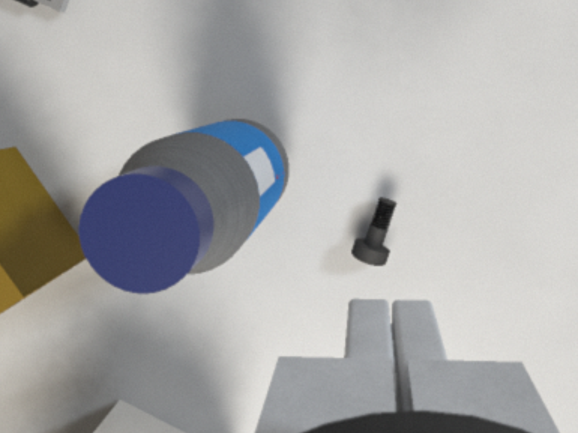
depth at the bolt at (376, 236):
0.250 metres
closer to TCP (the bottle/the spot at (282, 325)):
the bottle
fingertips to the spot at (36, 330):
0.196 metres
